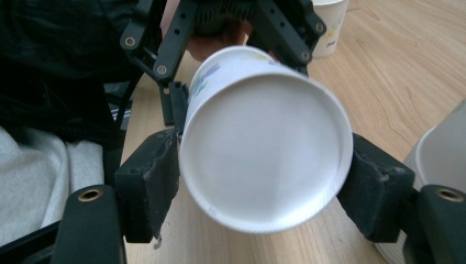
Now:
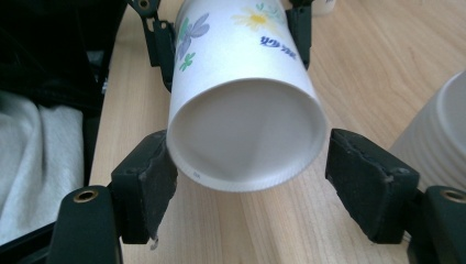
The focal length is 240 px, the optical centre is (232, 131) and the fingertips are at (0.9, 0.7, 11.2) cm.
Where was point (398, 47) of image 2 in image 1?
[395, 87]
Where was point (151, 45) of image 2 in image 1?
[165, 107]
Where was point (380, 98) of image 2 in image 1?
[380, 136]
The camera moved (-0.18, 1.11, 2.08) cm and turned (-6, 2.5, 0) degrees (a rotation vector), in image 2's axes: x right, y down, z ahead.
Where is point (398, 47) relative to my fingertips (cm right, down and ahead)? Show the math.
Same point in image 1: (395, 87)
Lens distortion: small
With the camera's turn undone = (395, 87) rotated by (6, -2.5, 0) degrees = (384, 62)
Shift in y = 62 - 47 = 15 px
Pixels from centre = 62 - 131 = -69 px
Depth = (focal length × move down - pixels from centre × move ahead) / shift = (240 × 1.11 - (-69) × 2.08) / 15 = (266.4 - (-143.52)) / 15 = 409.92 / 15 = 27.3 cm
Right of the camera ≈ 19.1 cm
Down from the camera ≈ -9.7 cm
From the fingertips = (right, down, depth) - fingertips = (19.1, -9.7, 27.3) - (0.9, 0.7, 11.2) = (18.2, -10.4, 16.1) cm
Would the fingertips close on that exact spot? no
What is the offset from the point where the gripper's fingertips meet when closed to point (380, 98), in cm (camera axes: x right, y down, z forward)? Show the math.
Same point in image 1: (380, 136)
Lens distortion: small
With the camera's turn undone = (380, 136) rotated by (6, -2.5, 0) degrees = (366, 111)
Shift in x = 366 - 380 = -14 px
Pixels from centre = 366 - 232 = 134 px
Depth = (focal length × move right - pixels from centre × move ahead) / shift = (240 × (-0.18) - 134 × 2.08) / (-14) = (-43.2 - 278.72) / (-14) = -321.92 / (-14) = 23.0 cm
Right of the camera ≈ 14.4 cm
Down from the camera ≈ -3.2 cm
From the fingertips = (right, down, depth) - fingertips = (14.4, -3.2, 23.0) - (0.9, 0.7, 11.2) = (13.5, -3.9, 11.8) cm
Would the fingertips close on that exact spot? no
